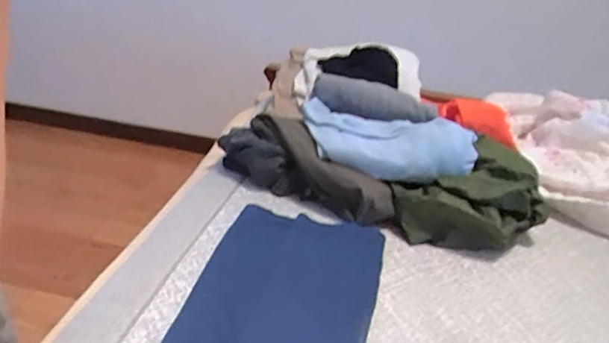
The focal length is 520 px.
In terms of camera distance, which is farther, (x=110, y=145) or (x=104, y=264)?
(x=110, y=145)

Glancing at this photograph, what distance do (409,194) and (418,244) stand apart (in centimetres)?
7.0

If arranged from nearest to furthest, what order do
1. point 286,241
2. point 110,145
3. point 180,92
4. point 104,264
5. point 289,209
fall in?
point 286,241, point 289,209, point 104,264, point 180,92, point 110,145

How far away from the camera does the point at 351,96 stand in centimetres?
88.3

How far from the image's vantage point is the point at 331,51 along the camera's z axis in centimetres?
111.2

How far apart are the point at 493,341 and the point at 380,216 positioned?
22.4cm

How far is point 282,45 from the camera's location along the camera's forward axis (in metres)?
1.578

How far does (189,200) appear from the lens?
0.770 metres

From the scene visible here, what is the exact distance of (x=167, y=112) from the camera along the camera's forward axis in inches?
69.89

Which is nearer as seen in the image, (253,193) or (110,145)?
(253,193)

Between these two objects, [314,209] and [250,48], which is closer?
[314,209]

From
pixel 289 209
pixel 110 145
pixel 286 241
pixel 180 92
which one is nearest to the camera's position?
pixel 286 241

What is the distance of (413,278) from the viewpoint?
2.082 ft

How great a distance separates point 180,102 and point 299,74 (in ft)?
2.616

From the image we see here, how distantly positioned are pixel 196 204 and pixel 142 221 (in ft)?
3.682

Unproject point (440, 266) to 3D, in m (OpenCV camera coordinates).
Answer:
(0.174, 0.122, 0.661)

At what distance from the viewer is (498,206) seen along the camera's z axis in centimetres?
69.4

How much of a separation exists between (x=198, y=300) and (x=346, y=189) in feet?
0.871

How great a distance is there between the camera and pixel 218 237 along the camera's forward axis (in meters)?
0.667

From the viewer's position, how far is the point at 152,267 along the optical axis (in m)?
0.604

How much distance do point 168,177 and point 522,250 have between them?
4.808ft

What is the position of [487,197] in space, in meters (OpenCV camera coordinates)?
(0.248, 0.035, 0.700)

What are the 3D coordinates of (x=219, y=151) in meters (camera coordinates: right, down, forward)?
(-0.148, -0.034, 0.897)
